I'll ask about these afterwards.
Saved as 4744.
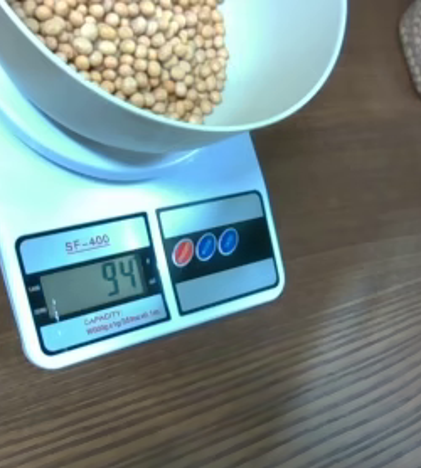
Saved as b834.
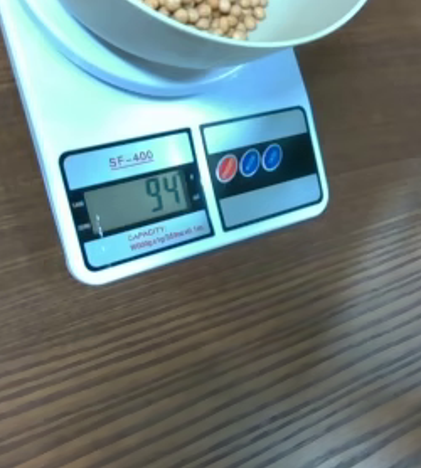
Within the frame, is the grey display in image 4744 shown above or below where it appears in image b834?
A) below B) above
A
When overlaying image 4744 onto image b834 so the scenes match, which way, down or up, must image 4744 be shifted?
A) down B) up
B
